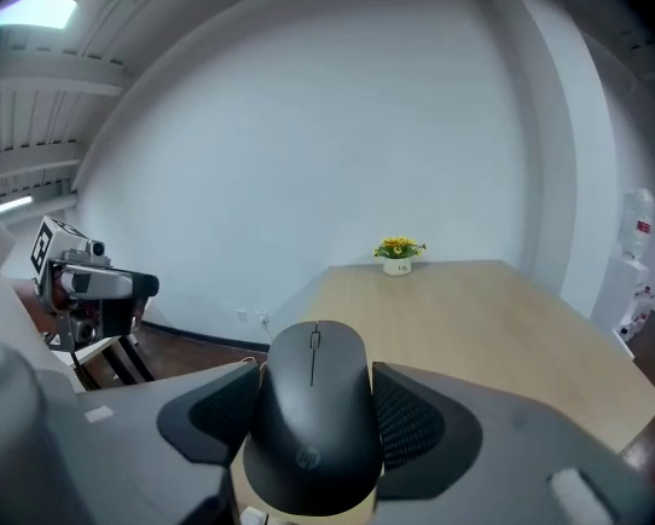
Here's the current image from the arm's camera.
Q1. What's the depth to the surface at x=353, y=244 (centimetres)? Number only.
A1. 99.4

Q2. What's the depth to the surface at x=306, y=365 (centimetres)? Number only.
A2. 8.2

Q3. What's the depth to the surface at x=305, y=328 (centimetres)? Number only.
A3. 10.1

Q4. What's the depth to the surface at x=258, y=436 (centimetres)? Number only.
A4. 6.0

Q5. What's the depth to the surface at x=233, y=356 (centimetres)? Number only.
A5. 141.6

Q6. What's the depth to the surface at x=239, y=197 (centimetres)? Number only.
A6. 102.3

